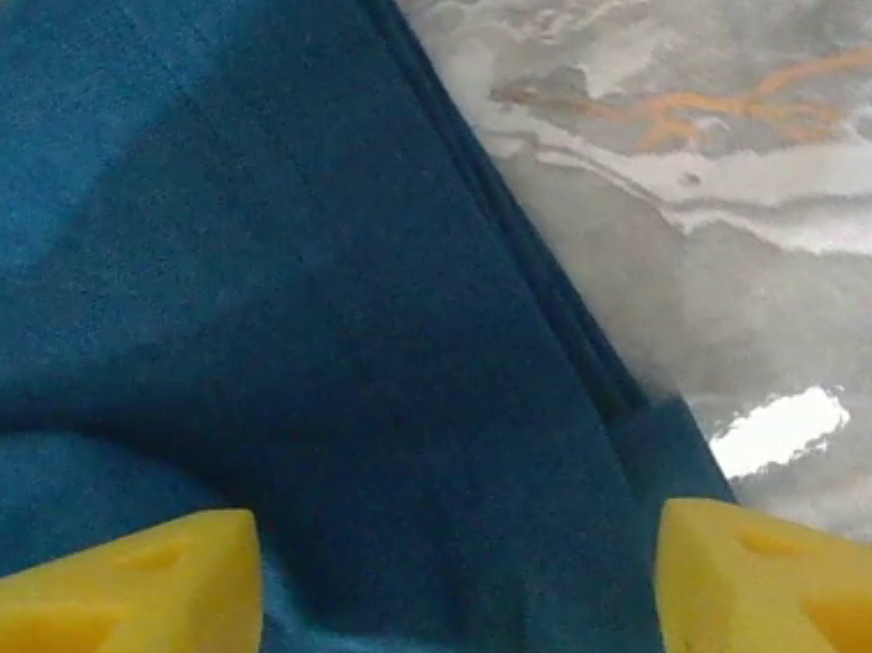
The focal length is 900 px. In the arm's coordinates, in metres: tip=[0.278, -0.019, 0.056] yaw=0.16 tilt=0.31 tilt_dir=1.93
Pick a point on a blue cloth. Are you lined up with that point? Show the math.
Blue cloth: at (178, 248)
Where the gripper would land: (474, 417)
Offset right in the picture ~ -0.041 m
Offset up in the picture ~ 0.026 m
Picture right, in the arm's axes = (cos(yaw), sin(yaw)) = (cos(0.16), sin(0.16)) = (0.987, 0.159)
Picture up, in the arm's axes = (-sin(yaw), cos(yaw)) = (-0.159, 0.987)
Move = offset right * picture right + offset up * picture up = -0.041 * (0.987, 0.159) + 0.026 * (-0.159, 0.987) = (-0.045, 0.019) m
Target = tip + move = (0.278, -0.019) + (-0.045, 0.019) = (0.233, 0.000) m
Distance to move = sqrt((-0.045)**2 + 0.019**2) = 0.049 m
Lined up (within 0.02 m)? 0.049 >= 0.02, so no
